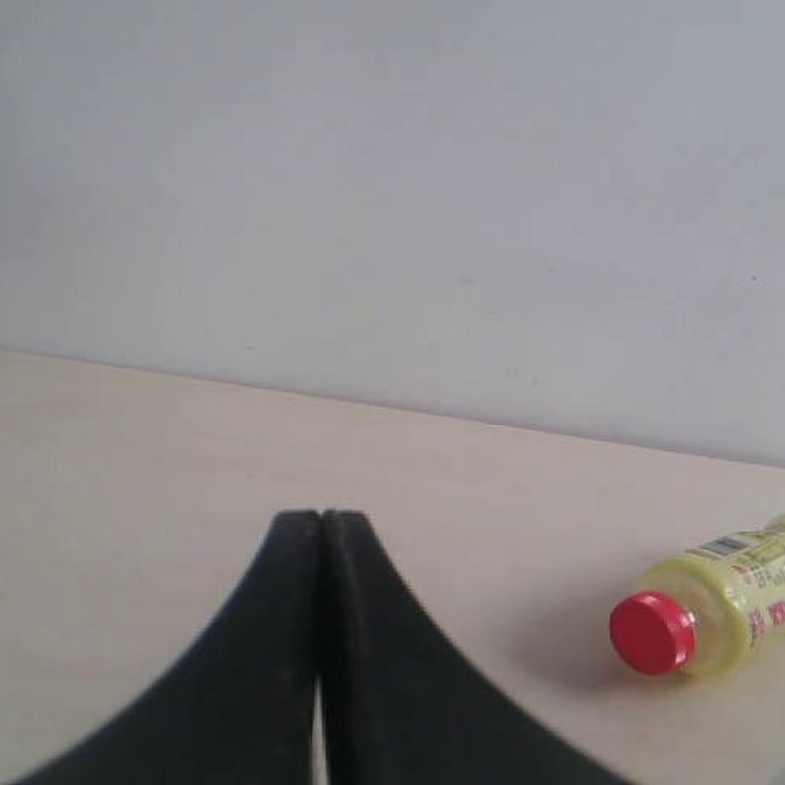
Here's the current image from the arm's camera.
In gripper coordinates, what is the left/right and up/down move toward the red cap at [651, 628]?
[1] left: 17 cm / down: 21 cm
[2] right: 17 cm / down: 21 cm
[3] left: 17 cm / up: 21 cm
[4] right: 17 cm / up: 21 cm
2
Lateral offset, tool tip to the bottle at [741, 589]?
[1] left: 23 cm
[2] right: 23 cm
2
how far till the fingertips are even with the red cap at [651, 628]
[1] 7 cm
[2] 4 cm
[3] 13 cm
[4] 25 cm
4
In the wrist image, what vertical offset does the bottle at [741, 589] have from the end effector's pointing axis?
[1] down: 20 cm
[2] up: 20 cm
1
